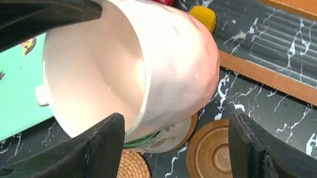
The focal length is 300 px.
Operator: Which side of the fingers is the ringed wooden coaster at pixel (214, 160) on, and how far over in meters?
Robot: Right by 0.040 m
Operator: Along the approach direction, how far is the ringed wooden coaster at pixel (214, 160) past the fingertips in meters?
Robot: 0.096 m
